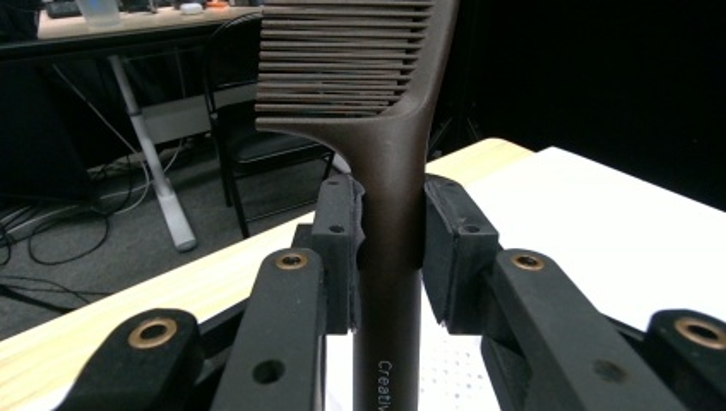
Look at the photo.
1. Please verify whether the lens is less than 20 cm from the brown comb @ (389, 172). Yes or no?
yes
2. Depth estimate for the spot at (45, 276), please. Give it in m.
The camera is 1.247 m from the spot at (45, 276).
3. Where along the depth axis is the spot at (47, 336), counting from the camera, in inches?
The spot at (47, 336) sits about 12.6 in away.
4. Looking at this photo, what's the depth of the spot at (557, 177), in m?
Approximately 0.486 m.
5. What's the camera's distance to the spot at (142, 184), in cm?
Somewhere near 167.3 cm.
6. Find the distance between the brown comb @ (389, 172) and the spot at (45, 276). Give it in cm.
Looks like 159.9 cm.
